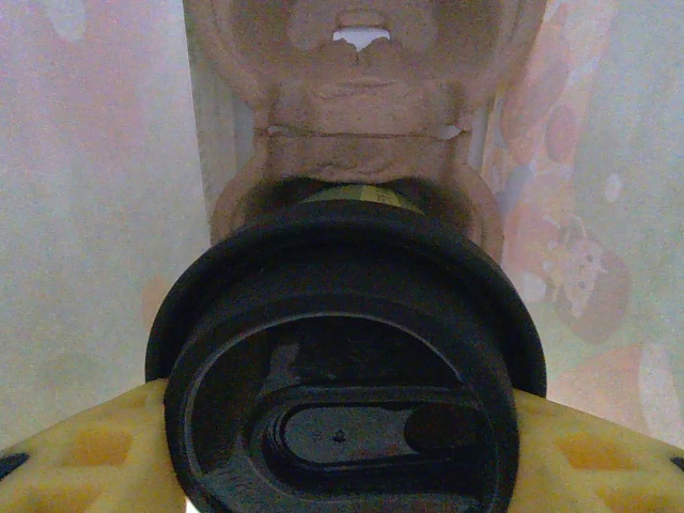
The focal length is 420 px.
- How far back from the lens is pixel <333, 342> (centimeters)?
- approx. 7.7 centimeters
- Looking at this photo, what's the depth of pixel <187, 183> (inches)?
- approx. 7.2 inches
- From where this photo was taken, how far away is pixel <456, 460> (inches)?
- approx. 2.4 inches
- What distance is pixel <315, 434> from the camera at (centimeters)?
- approx. 8.3 centimeters
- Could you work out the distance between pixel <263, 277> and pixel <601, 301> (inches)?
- approx. 7.0 inches
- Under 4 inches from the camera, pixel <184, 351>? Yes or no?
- yes
